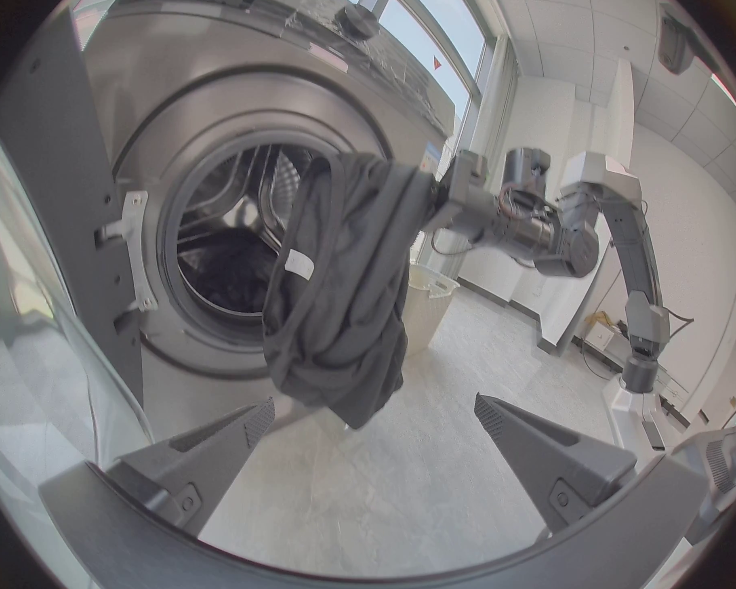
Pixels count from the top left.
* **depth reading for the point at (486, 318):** 166.4 centimetres
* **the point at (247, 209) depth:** 44.0 centimetres
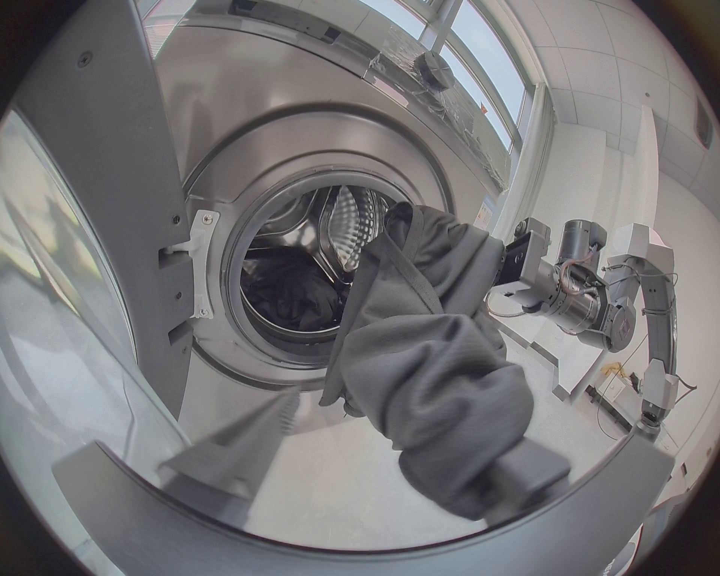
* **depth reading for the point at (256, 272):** 48.5 centimetres
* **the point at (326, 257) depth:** 55.9 centimetres
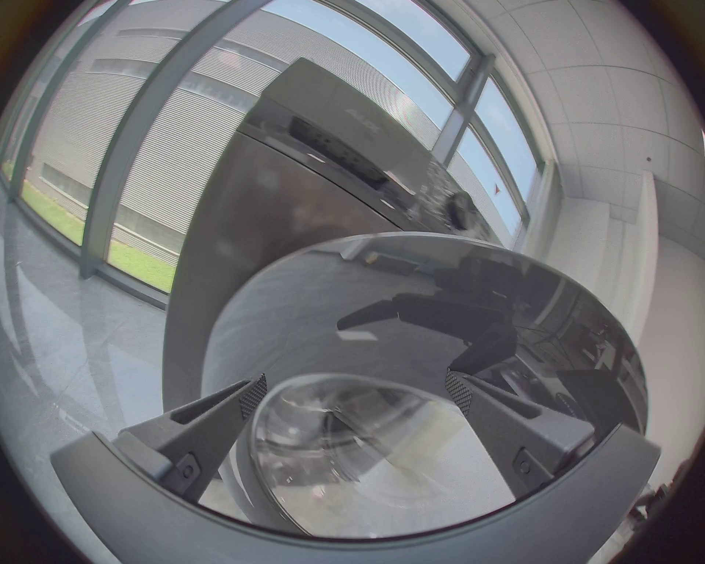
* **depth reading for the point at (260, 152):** 15.3 centimetres
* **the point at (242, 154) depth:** 14.8 centimetres
